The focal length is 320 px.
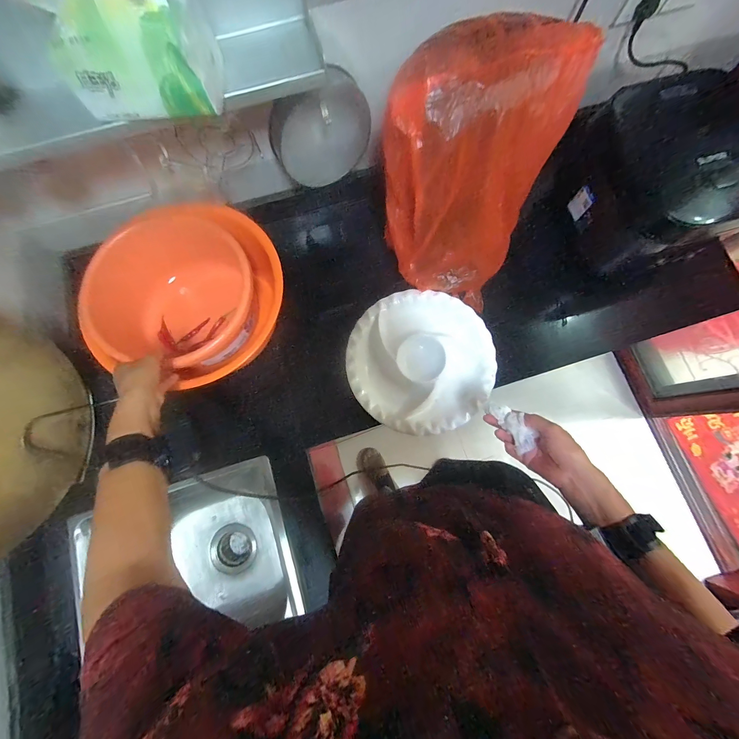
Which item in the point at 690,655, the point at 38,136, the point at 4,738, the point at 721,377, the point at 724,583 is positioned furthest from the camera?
the point at 724,583

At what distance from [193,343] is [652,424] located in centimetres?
181.4

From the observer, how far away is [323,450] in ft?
4.13

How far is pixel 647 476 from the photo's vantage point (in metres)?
1.44

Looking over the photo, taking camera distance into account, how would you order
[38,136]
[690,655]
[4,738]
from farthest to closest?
[4,738] → [38,136] → [690,655]

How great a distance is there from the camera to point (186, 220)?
2.149ft

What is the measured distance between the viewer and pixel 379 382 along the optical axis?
0.64 metres

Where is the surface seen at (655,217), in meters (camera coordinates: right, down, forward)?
(0.574, -0.305, 0.636)

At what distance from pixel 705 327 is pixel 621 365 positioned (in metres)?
0.36

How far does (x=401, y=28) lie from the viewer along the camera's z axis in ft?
1.56

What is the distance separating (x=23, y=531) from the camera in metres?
0.51

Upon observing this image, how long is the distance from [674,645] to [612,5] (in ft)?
3.10

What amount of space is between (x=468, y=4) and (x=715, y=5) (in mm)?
701

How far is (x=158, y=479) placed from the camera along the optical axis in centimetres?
36.2

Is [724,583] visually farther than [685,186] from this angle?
Yes

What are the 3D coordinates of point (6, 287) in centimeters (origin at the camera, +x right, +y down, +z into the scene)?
(-66.8, -15.1, 58.3)

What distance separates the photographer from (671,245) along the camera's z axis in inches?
25.50

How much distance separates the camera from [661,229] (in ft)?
2.13

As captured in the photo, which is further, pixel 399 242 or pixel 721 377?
pixel 721 377

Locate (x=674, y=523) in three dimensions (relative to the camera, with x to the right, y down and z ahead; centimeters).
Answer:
(135.0, 68.1, 140.0)

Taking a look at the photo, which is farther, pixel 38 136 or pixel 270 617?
pixel 270 617

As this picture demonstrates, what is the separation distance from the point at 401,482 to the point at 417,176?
1.16 metres

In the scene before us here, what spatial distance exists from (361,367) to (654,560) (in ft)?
1.62
